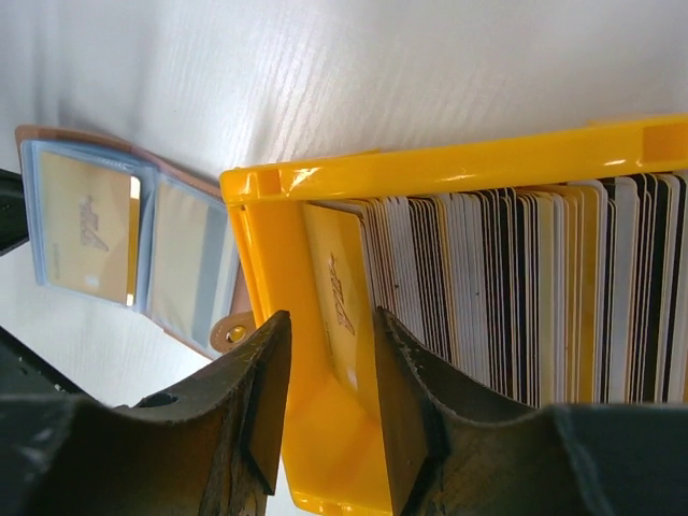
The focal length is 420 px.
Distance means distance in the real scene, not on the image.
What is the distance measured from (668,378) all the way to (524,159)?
10.4 cm

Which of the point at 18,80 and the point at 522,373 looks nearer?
the point at 522,373

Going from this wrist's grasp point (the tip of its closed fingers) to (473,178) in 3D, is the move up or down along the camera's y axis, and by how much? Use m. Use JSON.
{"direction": "up", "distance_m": 0.040}

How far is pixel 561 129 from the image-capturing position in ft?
0.493

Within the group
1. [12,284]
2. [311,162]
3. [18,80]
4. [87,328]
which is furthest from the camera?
[12,284]

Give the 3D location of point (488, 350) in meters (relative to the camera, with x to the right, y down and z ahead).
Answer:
(0.054, 0.033, 0.156)

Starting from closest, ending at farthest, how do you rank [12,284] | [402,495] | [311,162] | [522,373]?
[402,495], [311,162], [522,373], [12,284]

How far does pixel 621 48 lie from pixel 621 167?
0.252 feet

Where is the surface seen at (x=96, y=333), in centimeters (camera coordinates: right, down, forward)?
(-17.8, 5.2, 30.1)

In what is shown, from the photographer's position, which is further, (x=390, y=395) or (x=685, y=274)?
(x=685, y=274)

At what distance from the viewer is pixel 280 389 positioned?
115mm

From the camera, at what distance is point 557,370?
0.149m

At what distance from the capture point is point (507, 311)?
150mm

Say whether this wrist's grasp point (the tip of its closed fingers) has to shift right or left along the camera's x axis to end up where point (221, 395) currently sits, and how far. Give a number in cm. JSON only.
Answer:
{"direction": "left", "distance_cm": 1.9}

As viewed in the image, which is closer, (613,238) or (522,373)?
(613,238)

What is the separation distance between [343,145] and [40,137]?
164 mm

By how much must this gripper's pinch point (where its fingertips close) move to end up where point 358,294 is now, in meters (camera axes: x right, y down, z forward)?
(0.010, -0.007, 0.028)

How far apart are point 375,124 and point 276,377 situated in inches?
4.54

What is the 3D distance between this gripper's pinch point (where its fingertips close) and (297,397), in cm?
5.3

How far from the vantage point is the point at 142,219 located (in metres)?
0.233

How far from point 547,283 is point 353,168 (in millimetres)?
79

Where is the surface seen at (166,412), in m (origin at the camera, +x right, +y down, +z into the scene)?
(-0.027, 0.023, 0.063)

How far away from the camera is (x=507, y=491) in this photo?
0.044 m

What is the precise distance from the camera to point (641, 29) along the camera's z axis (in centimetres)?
13.3

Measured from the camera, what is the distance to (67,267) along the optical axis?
0.816 ft

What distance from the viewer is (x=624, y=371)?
5.63 inches

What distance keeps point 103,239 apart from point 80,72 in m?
0.094
